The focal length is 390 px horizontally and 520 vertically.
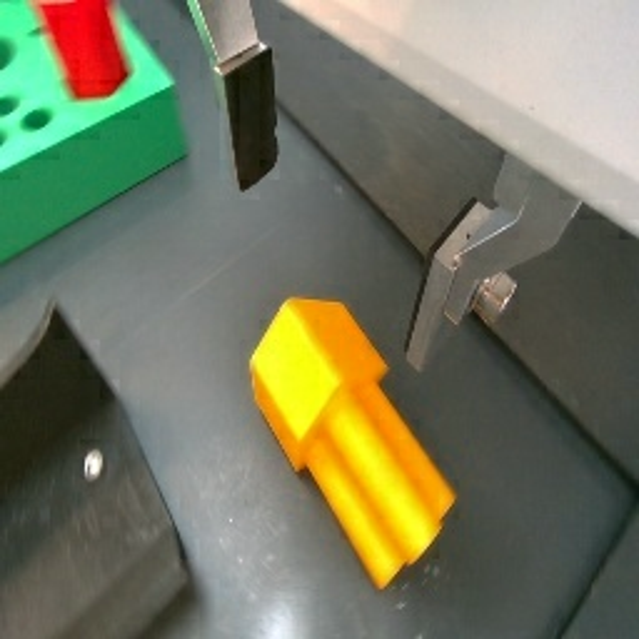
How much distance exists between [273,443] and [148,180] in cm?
20.5

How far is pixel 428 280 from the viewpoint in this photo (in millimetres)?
116

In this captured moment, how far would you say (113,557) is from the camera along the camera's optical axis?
0.633 feet

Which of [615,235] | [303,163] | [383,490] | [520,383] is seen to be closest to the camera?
[383,490]

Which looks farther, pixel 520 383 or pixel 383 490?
pixel 520 383

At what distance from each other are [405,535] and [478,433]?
0.301 feet

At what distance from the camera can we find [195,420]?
0.232 m

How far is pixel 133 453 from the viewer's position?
8.52 inches

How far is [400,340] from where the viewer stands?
25.6 centimetres

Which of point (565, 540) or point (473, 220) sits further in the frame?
point (565, 540)

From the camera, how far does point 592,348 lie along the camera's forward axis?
219 millimetres

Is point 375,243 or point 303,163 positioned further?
point 303,163

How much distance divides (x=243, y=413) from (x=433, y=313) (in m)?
0.145

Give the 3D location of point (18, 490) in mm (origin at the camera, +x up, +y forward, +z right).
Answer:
(-69, 206, -157)

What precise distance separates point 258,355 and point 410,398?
0.332ft

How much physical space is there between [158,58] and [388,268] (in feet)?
0.999

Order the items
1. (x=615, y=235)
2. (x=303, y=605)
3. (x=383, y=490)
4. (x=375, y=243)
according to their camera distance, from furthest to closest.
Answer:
(x=375, y=243) → (x=615, y=235) → (x=303, y=605) → (x=383, y=490)

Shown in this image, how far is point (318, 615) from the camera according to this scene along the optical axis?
18.9 centimetres

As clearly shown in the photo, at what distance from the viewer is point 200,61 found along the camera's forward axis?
15.82 inches

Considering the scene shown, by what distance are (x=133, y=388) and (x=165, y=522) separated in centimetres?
7.1

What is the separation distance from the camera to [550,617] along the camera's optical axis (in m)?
0.189

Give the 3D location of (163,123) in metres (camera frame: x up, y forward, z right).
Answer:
(0.117, 0.308, -0.118)

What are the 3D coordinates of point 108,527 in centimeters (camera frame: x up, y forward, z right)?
(-8.1, 19.9, -10.5)
